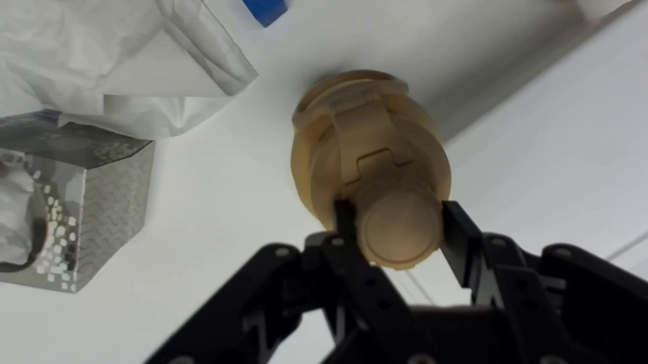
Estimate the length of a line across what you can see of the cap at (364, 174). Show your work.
True size ≈ 7.7 cm
Opposite edges: (300, 200), (440, 144)
Size in pixels = √((440 − 300)² + (200 − 144)²) = 151 px
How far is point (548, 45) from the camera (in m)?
0.383
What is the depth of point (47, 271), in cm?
28.9
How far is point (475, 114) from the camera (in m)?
0.309
